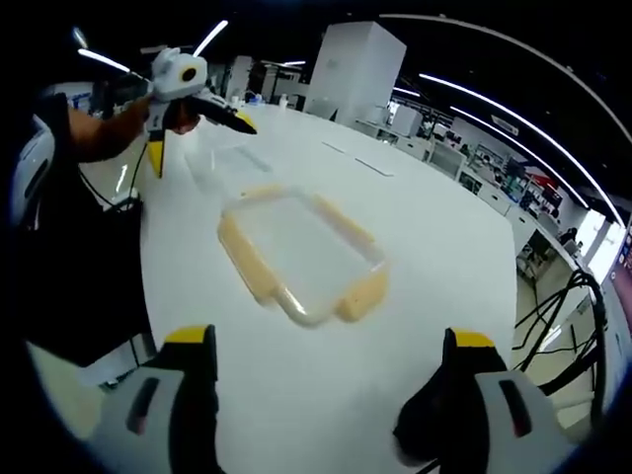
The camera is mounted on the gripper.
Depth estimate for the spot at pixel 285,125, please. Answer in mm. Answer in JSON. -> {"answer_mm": 836}
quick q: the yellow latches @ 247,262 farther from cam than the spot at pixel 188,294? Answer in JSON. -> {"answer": true}
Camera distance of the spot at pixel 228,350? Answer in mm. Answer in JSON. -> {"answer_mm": 129}
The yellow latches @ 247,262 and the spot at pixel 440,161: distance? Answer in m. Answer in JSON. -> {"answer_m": 2.457}
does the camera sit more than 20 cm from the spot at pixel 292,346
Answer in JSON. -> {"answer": false}
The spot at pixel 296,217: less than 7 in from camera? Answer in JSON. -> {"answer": false}
